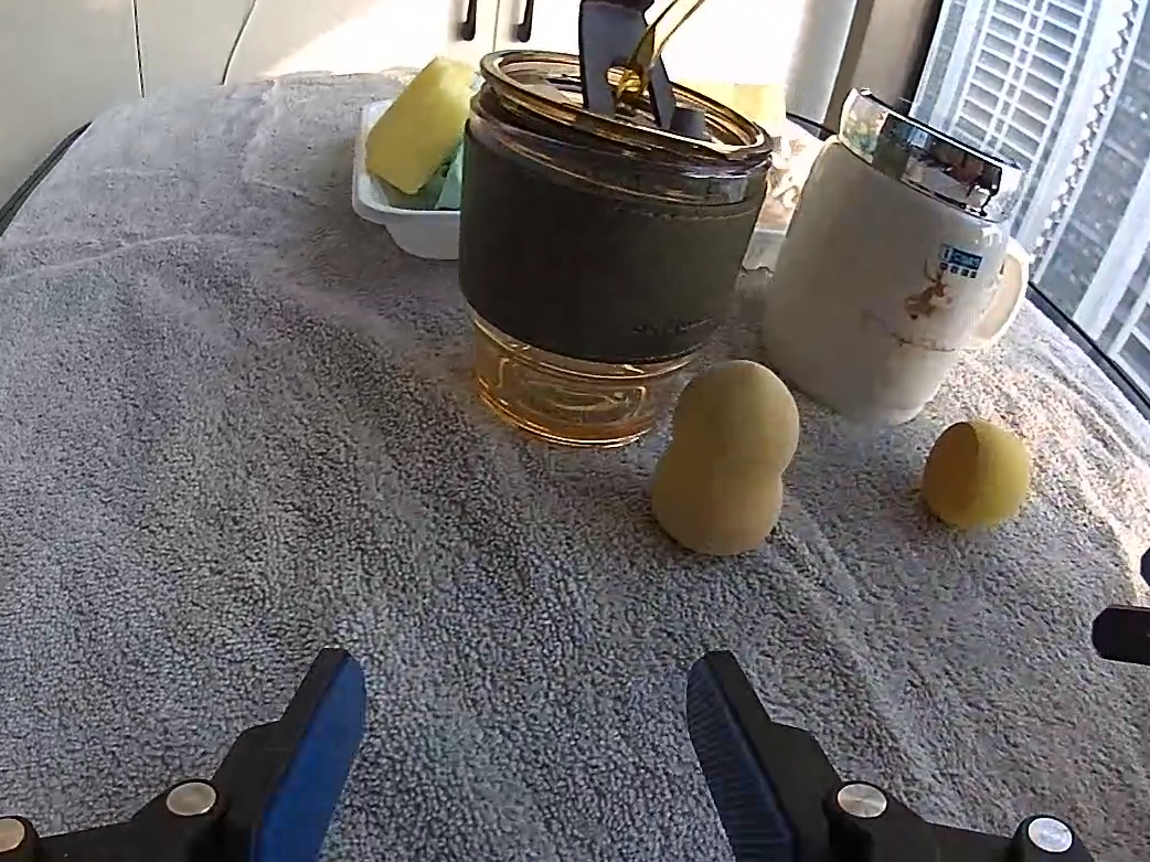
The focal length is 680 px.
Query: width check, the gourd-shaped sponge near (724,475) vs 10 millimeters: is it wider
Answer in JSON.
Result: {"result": true}
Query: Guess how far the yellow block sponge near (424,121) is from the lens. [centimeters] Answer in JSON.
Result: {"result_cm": 27.3}
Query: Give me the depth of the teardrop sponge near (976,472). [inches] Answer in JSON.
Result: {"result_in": 7.6}
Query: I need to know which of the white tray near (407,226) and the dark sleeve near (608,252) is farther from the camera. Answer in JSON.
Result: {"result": "white tray"}
